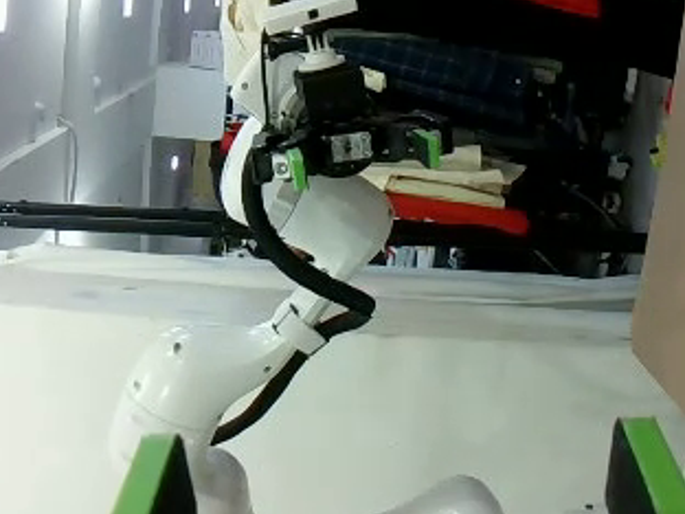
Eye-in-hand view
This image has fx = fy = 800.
From the camera, how far is point (277,110)? Use cm. -> 63 cm.
What's the distance from my viewpoint to point (361,453)? Use cm. -> 196 cm.
Between point (569,468) and point (453,73), which is at greater depth? -> Point (569,468).
Find which of point (194,126) and point (455,453) lies farther from the camera. -> Point (194,126).
Is the gap between the camera and point (593,126) smaller than 400 cm? (Y/N) -> Y.
What's the 3D distance point (277,110) to point (569,468)? Use cm. -> 173 cm.
